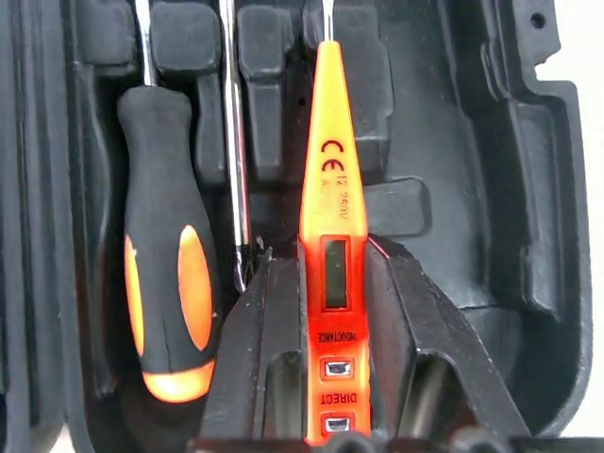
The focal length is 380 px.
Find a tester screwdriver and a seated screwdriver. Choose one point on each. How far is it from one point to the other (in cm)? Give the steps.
Tester screwdriver: at (327, 254), depth: about 8.8 cm
Seated screwdriver: at (165, 273), depth: about 9.2 cm
Offset across the image: about 4.0 cm
Depth offset = 9.2 - 8.8 = 0.4 cm
Straight-line distance = sqrt(offset across the image^2 + depth offset^2) = sqrt(4.0^2 + 0.4^2) = 4.0 cm
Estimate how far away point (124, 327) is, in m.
0.096
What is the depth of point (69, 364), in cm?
8.8
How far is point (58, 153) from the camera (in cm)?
9.0
